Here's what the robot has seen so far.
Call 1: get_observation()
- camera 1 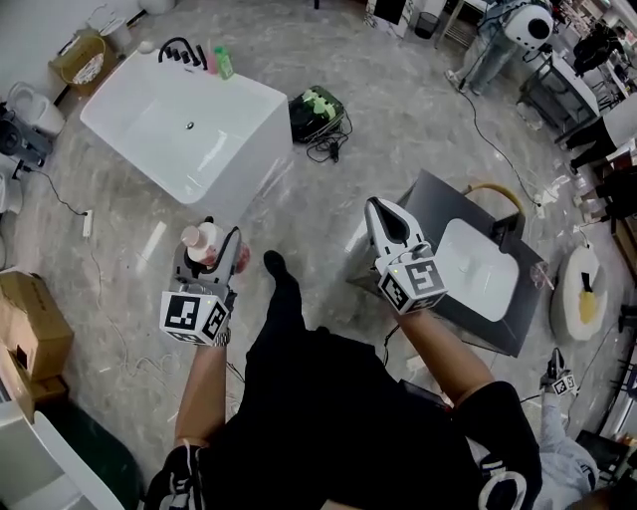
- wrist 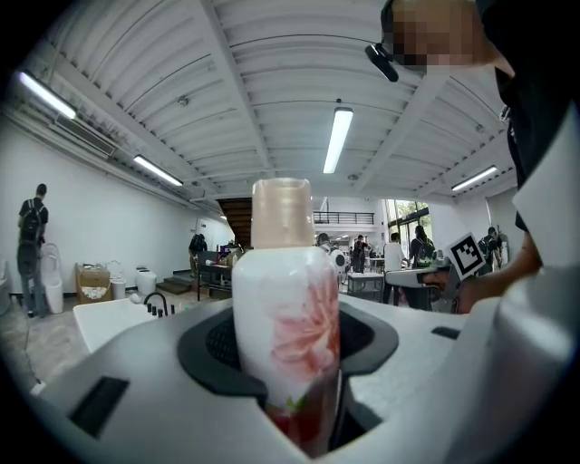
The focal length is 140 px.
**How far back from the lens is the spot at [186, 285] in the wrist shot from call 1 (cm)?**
302 cm

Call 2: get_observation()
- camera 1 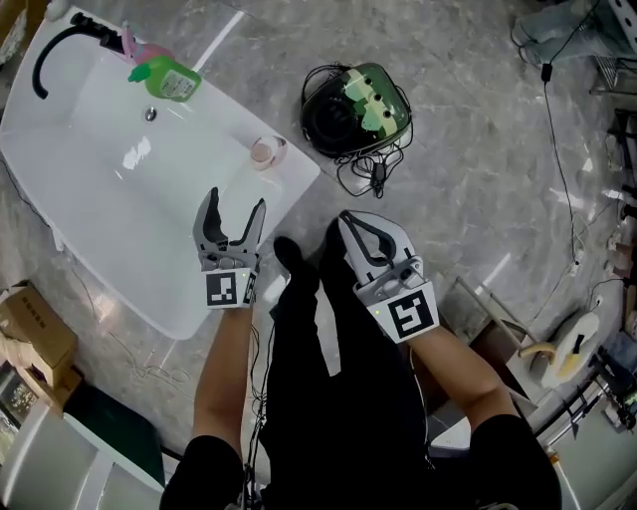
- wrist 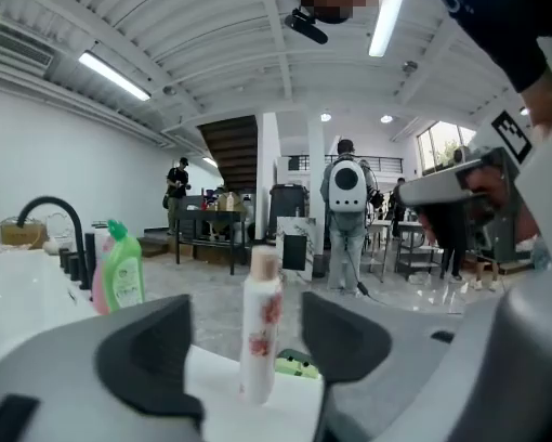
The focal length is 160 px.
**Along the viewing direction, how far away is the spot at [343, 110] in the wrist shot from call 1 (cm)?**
103 cm

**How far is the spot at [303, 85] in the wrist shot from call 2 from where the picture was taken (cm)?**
222 cm

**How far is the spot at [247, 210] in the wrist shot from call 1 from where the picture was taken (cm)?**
431 cm

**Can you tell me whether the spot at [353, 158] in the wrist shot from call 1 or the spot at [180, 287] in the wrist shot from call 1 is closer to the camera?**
the spot at [353, 158] in the wrist shot from call 1

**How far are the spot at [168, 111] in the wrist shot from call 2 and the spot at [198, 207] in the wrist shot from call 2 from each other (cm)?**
215 cm

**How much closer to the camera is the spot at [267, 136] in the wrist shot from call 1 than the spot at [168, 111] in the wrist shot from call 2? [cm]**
63 cm

